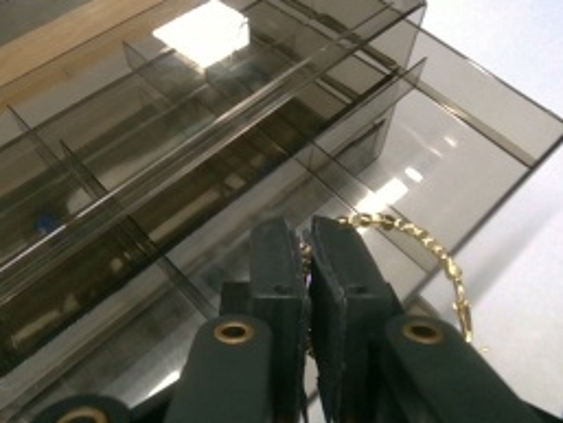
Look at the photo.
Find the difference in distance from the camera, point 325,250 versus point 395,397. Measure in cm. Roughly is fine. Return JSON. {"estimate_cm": 3}
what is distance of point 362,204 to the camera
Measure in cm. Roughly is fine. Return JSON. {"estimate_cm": 28}
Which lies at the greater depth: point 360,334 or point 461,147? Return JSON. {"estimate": "point 461,147"}
